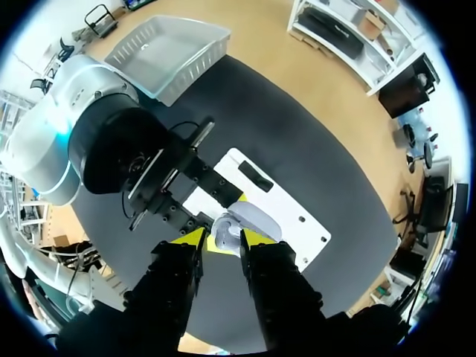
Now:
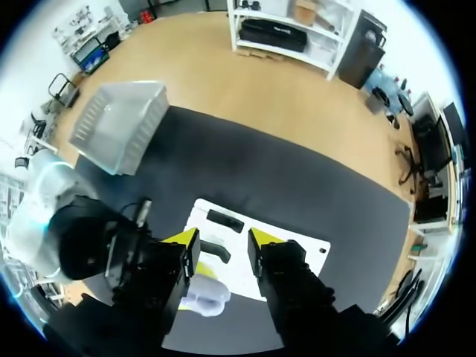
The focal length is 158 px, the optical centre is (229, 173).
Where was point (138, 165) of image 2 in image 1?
[177, 98]
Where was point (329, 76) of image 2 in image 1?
[370, 93]
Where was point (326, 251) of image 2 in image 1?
[326, 240]
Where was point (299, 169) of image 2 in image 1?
[328, 157]
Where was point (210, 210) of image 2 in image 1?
[244, 162]
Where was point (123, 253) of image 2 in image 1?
[161, 173]
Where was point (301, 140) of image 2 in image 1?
hidden
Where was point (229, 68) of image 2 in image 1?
[278, 45]
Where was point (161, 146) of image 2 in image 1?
[208, 88]
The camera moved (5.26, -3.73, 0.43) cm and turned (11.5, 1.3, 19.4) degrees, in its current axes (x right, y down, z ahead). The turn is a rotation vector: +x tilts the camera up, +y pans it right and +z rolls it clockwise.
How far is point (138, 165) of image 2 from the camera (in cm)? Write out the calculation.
In image 1: (177, 98)
Lens distortion: too large to triangulate
Depth ≈ 33.9 cm
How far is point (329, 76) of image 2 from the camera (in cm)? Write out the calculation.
In image 1: (370, 93)
Lens distortion: too large to triangulate
Depth ≈ 122.4 cm
